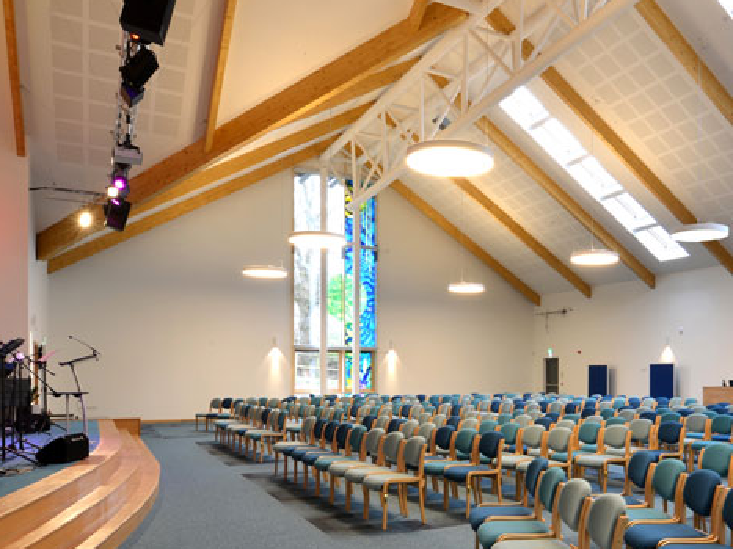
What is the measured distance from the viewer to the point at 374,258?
21.0 m

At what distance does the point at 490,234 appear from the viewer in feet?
69.1

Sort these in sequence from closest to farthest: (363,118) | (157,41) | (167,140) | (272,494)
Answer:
(157,41) → (272,494) → (167,140) → (363,118)

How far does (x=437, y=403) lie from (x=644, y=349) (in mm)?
7002

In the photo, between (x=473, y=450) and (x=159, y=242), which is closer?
(x=473, y=450)

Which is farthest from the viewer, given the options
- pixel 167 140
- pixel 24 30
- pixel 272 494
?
pixel 167 140

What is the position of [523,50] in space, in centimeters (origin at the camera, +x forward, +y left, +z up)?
(1299, -305, 423)

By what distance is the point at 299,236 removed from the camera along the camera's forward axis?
12.9 meters

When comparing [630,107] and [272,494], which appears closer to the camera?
[272,494]

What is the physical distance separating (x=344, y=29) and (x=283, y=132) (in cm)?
536

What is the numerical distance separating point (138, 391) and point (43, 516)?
44.4 ft

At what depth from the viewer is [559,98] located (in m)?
13.5

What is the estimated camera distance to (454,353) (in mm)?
21564

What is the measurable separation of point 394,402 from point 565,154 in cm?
697

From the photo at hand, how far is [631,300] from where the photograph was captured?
18706 mm

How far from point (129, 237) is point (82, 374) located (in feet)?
11.5

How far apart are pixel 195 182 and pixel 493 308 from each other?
10.3 meters

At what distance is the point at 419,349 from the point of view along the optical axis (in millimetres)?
21228

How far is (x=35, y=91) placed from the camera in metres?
11.1

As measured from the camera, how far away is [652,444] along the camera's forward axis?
8085 mm

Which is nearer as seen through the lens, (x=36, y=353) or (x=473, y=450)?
(x=473, y=450)

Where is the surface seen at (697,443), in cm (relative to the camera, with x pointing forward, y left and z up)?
(795, -427, -218)

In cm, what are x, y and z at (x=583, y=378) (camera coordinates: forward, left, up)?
(2038, -685, -329)
